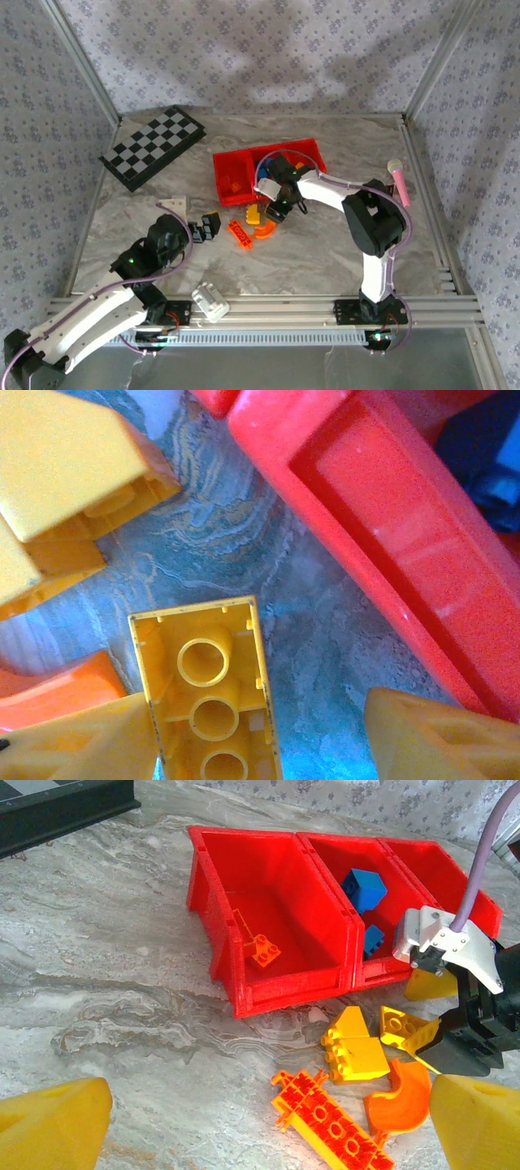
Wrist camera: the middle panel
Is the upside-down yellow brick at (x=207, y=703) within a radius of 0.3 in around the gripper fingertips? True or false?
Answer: False
